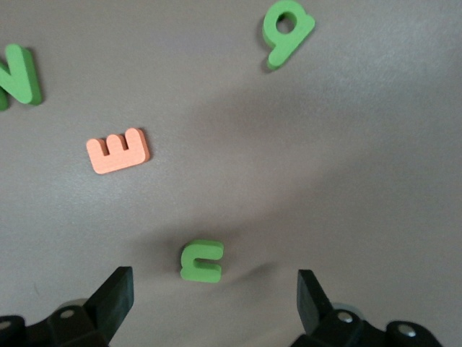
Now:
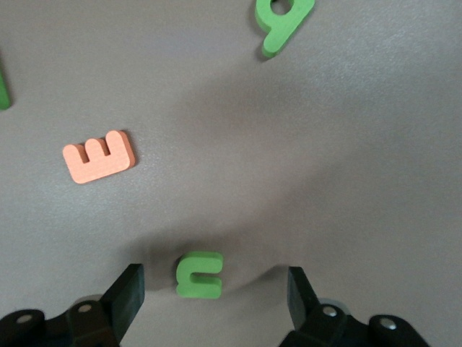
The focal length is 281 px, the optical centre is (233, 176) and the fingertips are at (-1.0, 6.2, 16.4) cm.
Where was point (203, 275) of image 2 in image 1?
[205, 261]
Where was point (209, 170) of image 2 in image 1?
[215, 167]
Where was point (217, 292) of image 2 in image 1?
[217, 277]
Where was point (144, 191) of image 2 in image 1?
[155, 184]
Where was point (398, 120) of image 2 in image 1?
[387, 130]
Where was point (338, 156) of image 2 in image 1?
[332, 160]
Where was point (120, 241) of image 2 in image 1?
[132, 228]
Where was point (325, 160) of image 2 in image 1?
[319, 163]
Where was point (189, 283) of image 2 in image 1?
[192, 268]
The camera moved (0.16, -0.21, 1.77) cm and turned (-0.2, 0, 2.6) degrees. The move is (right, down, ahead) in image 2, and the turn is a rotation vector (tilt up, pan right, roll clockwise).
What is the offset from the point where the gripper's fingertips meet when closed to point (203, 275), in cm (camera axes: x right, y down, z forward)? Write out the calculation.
Same point in image 1: (205, 261)
Lens distortion: small
Without the rotation = (205, 261) rotated by (0.2, 0, -2.6) degrees = (209, 261)
Disparity in y = 261 - 275 = -14 px
Pixels from centre = 261 - 176 = 85 px
Depth = (focal length × move down - pixels from centre × move ahead) / disparity = (281 × (-0.21) - 85 × 1.77) / (-14) = (-59.01 - 150.45) / (-14) = -209.46 / (-14) = 15.0 cm
Right of the camera = (x - centre x) × depth / focal length = (203 - 233) × 15.0 / 281 = -1.6 cm
Down from the camera = (y - centre y) × depth / focal length = (275 - 176) × 15.0 / 281 = 5.3 cm
Offset = (right, down, depth) - fingertips = (-1.6, 5.3, 15.0) - (-1.0, 6.2, 16.4) = (-0.6, -0.9, -1.4) cm
Between the fingers? maybe
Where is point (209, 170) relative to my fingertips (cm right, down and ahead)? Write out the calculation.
Same point in image 1: (215, 167)
Lens distortion: small
Without the rotation = (215, 167) rotated by (0.2, 0, -2.6) degrees = (215, 167)
Disparity in x = 215 - 209 = 6 px, too small to triangulate
Depth ≈ 14.8 cm
Right of the camera = (x - centre x) × depth / focal length = (209 - 233) × 14.8 / 281 = -1.3 cm
Down from the camera = (y - centre y) × depth / focal length = (170 - 176) × 14.8 / 281 = -0.3 cm
Offset = (right, down, depth) - fingertips = (-1.3, -0.3, 14.8) - (-1.0, 6.2, 16.4) = (-0.3, -6.5, -1.6) cm
Between the fingers? no
